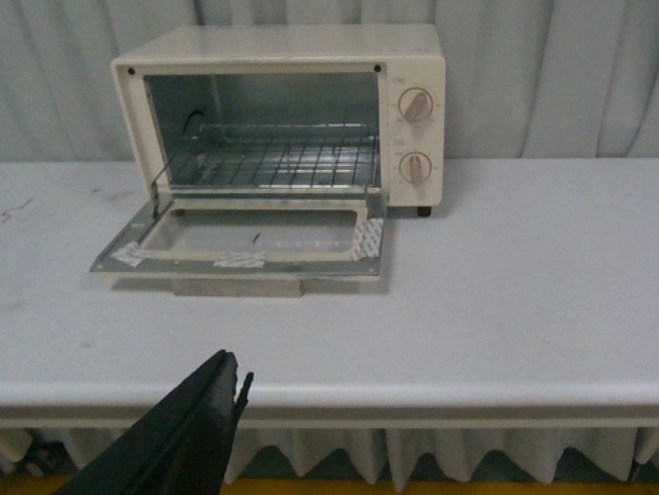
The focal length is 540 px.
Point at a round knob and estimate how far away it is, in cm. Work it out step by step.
Location: (415, 102)
Opposite edges: (400, 112), (431, 97)
Size in pixels = √((431 - 400)² + (112 - 97)²) = 34 px
Physical size ≈ 3.6 cm
Distance from the camera = focal length × physical size / size in pixels = 540 × 3.6 / 34 = 57.2 cm
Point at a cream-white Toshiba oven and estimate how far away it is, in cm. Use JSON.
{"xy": [279, 138], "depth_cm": 78.4}
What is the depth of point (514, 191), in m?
0.760
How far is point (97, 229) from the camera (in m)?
0.662
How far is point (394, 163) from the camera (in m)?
0.621
